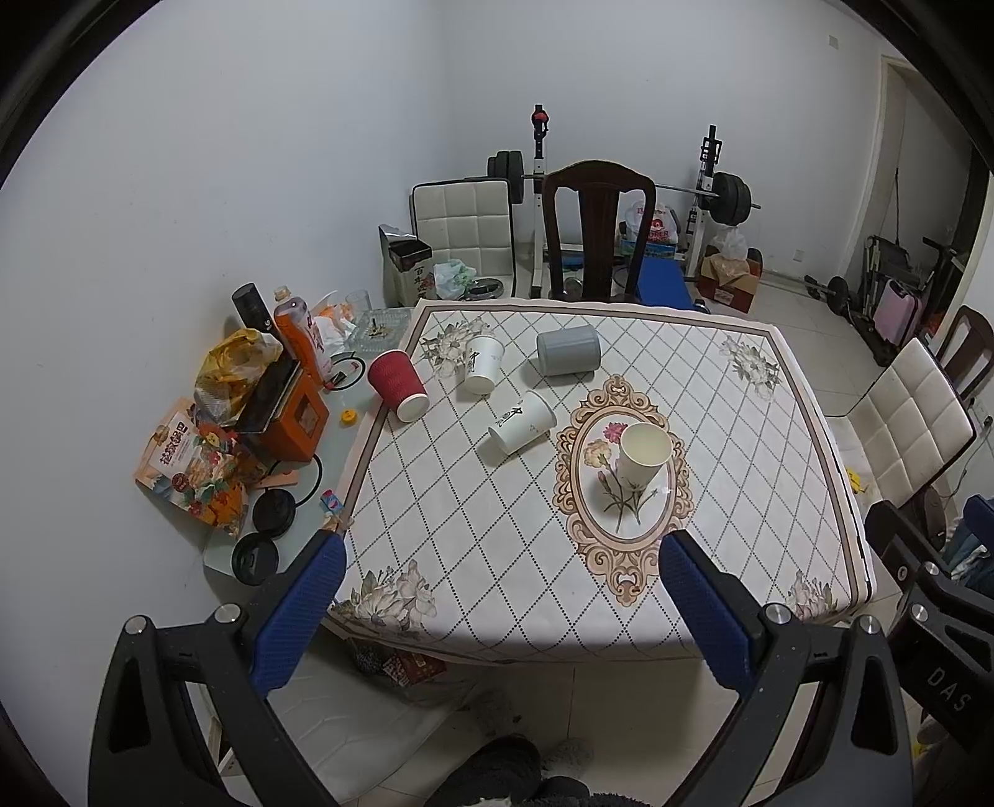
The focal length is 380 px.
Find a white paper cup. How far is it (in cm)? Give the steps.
Location: (520, 423)
Edges: (499, 448), (546, 403)
Apparent span = √((546 - 499)² + (448 - 403)²) = 65 px
Physical span ≈ 9.7 cm
Depth = focal length × physical span / apparent span = 380 × 9.7 / 65 = 56.7 cm
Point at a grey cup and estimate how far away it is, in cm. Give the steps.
Location: (569, 351)
Edges: (537, 355), (600, 347)
Apparent span = √((600 - 537)² + (355 - 347)²) = 64 px
Physical span ≈ 11.0 cm
Depth = focal length × physical span / apparent span = 380 × 11.0 / 64 = 65.3 cm
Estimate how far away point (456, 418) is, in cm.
64.8
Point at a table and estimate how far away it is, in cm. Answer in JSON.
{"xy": [466, 528], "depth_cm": 51.9}
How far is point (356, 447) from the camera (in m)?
0.622
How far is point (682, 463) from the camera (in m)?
0.557
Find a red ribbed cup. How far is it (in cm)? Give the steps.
Location: (398, 387)
Edges: (382, 398), (418, 374)
Apparent span = √((418 - 382)² + (398 - 374)²) = 43 px
Physical span ≈ 7.4 cm
Depth = focal length × physical span / apparent span = 380 × 7.4 / 43 = 65.4 cm
